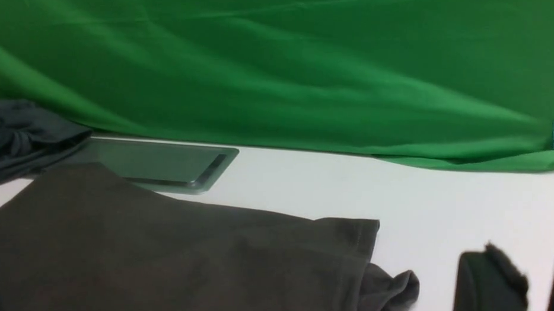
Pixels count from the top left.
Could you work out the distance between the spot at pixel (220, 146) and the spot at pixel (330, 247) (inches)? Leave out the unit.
12.0
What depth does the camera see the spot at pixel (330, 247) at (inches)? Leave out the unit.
19.3
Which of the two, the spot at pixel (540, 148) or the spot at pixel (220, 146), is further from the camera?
spot at pixel (220, 146)
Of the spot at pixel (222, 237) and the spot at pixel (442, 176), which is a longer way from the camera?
spot at pixel (442, 176)
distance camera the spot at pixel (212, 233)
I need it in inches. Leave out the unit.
21.4
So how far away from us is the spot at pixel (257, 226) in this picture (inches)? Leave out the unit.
21.4
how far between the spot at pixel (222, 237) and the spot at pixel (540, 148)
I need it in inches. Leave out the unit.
15.3
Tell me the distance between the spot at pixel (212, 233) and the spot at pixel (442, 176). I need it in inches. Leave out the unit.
10.8
